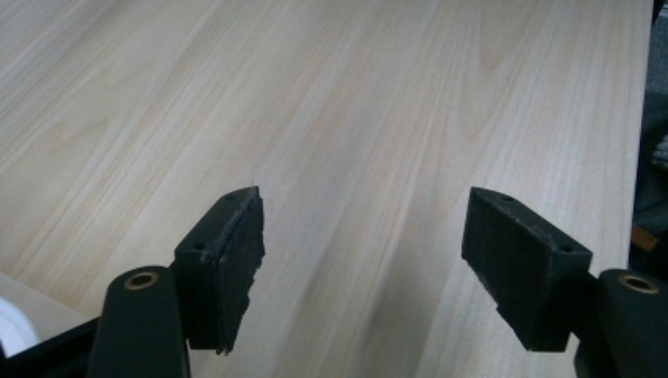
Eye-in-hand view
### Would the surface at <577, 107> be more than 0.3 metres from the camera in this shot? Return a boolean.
False

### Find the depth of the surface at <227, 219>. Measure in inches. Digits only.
3.1

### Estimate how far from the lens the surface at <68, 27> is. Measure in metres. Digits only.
0.201

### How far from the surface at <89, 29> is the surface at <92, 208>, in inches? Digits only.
4.7

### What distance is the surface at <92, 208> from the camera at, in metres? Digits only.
0.151

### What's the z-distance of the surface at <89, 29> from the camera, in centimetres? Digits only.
19.9

